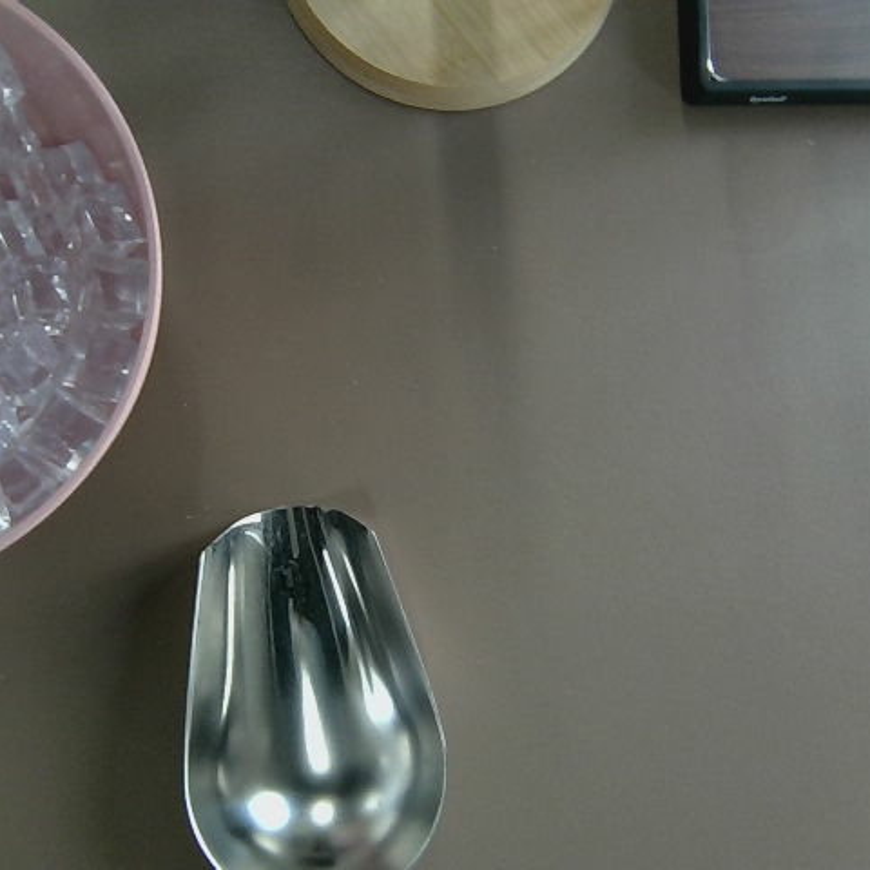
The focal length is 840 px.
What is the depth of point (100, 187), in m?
0.29
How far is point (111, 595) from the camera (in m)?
0.35
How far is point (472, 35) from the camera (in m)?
0.35
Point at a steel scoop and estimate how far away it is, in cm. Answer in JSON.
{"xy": [312, 724], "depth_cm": 32.4}
